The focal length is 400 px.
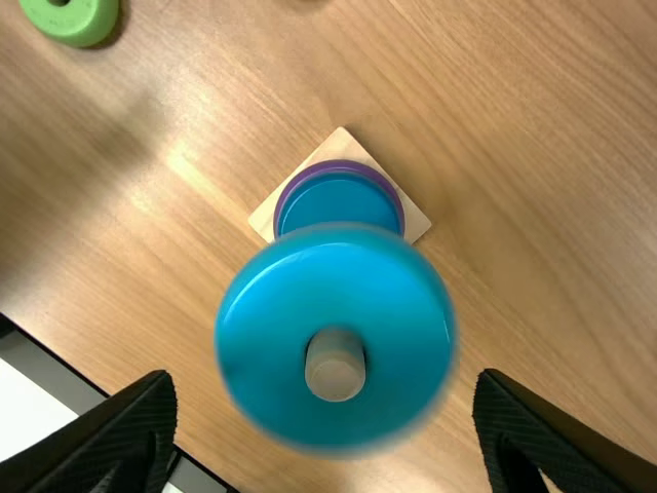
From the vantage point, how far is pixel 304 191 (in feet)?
0.689

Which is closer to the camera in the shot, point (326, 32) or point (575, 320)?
point (326, 32)

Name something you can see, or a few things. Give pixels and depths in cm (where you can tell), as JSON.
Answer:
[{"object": "purple ring", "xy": [339, 165]}, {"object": "light blue ring", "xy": [262, 329]}, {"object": "peg", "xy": [337, 378], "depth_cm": 8.7}]

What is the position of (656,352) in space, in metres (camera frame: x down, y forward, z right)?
(0.077, 0.289, 0.245)

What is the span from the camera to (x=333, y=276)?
0.107 metres

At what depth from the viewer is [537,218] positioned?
0.868 feet

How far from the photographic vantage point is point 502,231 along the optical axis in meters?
0.268

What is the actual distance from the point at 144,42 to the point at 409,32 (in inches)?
6.36

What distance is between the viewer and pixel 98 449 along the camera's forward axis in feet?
0.213

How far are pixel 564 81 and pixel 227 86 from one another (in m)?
0.208

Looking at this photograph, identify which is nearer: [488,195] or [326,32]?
[326,32]

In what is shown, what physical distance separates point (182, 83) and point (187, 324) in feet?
0.543

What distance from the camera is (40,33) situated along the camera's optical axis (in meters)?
0.243

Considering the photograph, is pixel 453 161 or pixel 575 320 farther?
pixel 575 320

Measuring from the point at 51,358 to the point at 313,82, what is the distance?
315 mm

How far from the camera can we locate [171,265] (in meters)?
0.281

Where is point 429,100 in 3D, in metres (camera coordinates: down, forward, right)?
(-0.092, 0.247, 0.067)

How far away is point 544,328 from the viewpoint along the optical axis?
0.938 ft
